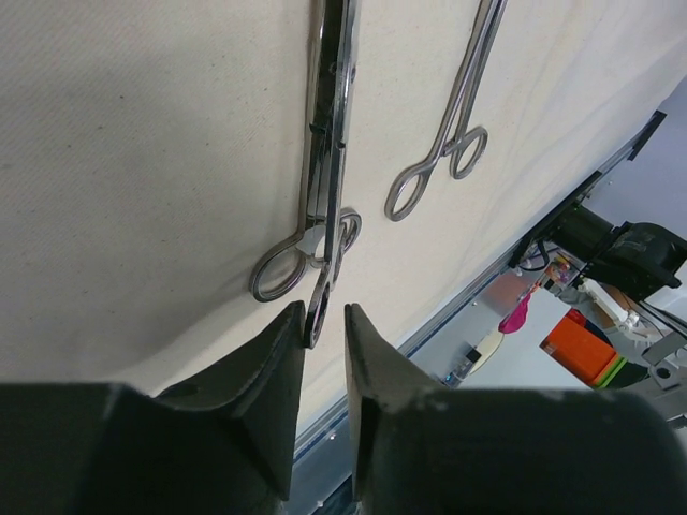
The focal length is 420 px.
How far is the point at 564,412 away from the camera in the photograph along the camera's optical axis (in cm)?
3.2

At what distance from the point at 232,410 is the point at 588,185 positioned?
64.9cm

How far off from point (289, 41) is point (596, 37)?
8.61 inches

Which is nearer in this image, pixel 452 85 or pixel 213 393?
pixel 213 393

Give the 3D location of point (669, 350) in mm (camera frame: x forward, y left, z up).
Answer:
(900, -708, -190)

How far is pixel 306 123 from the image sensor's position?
0.377 ft

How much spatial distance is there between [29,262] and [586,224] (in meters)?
0.59

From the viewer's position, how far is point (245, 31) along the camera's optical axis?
86mm

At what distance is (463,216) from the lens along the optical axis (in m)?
0.26

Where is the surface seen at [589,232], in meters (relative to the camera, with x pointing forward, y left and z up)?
(0.536, -0.318, 0.039)

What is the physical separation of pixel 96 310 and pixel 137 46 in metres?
0.06

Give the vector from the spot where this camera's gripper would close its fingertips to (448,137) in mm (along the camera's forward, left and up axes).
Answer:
(33, -51, 71)

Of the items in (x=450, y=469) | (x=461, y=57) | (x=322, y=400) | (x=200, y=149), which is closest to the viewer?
(x=450, y=469)

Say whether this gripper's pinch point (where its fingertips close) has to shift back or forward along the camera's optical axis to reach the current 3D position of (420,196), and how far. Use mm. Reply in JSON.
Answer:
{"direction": "forward", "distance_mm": 46}

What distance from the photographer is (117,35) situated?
2.75 inches

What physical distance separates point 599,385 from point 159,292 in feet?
10.05

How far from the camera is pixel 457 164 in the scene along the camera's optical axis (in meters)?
0.20

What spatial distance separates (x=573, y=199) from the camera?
1.828ft

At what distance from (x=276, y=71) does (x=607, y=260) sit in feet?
1.79

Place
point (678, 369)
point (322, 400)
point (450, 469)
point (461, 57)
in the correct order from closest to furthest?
point (450, 469), point (461, 57), point (322, 400), point (678, 369)

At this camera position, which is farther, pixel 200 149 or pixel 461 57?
pixel 461 57

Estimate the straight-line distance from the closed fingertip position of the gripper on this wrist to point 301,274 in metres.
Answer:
0.02

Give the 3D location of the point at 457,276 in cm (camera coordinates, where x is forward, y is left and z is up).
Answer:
(36.5, -10.1, -1.2)

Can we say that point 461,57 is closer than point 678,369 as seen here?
Yes

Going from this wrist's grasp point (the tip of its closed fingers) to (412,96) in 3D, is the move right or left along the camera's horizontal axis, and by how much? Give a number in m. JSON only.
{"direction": "right", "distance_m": 0.029}

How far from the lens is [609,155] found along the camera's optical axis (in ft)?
1.85

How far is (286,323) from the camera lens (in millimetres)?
118
